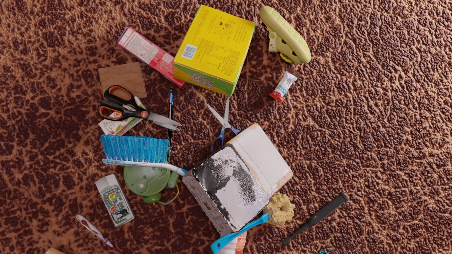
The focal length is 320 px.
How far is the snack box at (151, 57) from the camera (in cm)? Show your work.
Edges: (119, 38), (186, 83)
Physical size across the line of sight ≈ 21.6 cm
Size in pixels = sqrt((186 - 119)^2 + (83 - 38)^2) = 81 px
Depth = focal length * physical size / size in pixels = 320 * 21.6 / 81 = 85.3 cm
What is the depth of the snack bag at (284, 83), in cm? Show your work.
Edges: (294, 70), (275, 98)
Physical size across the line of sight ≈ 9.3 cm
Size in pixels = sqrt((294 - 275)^2 + (98 - 70)^2) = 34 px
Depth = focal length * physical size / size in pixels = 320 * 9.3 / 34 = 87.5 cm
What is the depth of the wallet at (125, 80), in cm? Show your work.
Edges: (99, 79), (144, 79)
Physical size across the line of sight ≈ 12.0 cm
Size in pixels = 144 - 99 = 45 px
Depth = focal length * physical size / size in pixels = 320 * 12.0 / 45 = 85.3 cm
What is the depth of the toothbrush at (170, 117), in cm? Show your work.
Edges: (171, 87), (169, 156)
Physical size across the line of sight ≈ 18.5 cm
Size in pixels = sqrt((171 - 169)^2 + (156 - 87)^2) = 69 px
Depth = focal length * physical size / size in pixels = 320 * 18.5 / 69 = 85.8 cm
